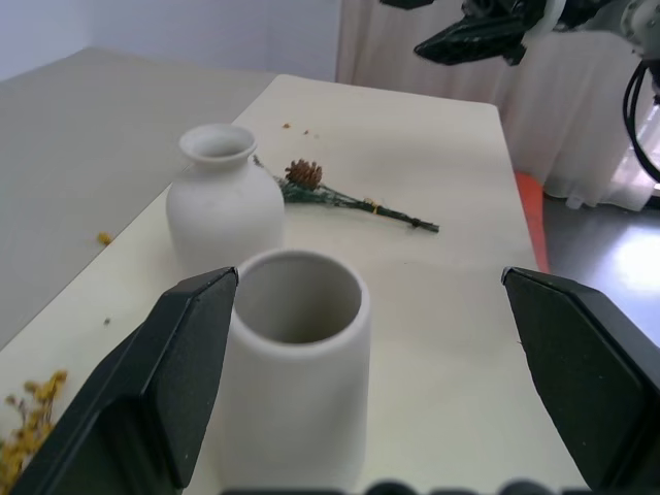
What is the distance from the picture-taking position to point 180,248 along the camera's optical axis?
25.1 centimetres

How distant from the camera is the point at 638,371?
0.060 meters

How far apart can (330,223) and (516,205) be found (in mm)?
213

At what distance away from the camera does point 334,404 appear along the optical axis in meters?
0.160

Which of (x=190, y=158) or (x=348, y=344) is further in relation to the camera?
(x=190, y=158)

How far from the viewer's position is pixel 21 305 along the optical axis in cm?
30.4

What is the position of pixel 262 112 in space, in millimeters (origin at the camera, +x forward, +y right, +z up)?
(599, -100, 201)

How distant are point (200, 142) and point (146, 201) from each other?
197 millimetres

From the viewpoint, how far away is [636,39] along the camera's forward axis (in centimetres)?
29.6

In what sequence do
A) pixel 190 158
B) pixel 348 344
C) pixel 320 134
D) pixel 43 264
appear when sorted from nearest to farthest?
pixel 348 344, pixel 190 158, pixel 43 264, pixel 320 134

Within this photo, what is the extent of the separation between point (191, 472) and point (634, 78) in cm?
43.2

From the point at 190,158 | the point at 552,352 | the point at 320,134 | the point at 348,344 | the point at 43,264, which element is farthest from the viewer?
the point at 320,134

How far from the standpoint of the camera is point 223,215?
239mm

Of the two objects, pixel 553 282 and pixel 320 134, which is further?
pixel 320 134

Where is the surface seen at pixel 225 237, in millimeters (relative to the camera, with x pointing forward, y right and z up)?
(244, -63, 7)

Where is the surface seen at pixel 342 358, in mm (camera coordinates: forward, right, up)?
(147, 5, -40)

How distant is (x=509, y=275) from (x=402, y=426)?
0.182 m

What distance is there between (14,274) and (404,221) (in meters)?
0.343

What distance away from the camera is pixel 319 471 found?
181 millimetres

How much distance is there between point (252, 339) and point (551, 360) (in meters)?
0.093

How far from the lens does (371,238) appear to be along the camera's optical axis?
38.8cm

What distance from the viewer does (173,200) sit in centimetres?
24.2

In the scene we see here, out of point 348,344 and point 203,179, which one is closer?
point 348,344
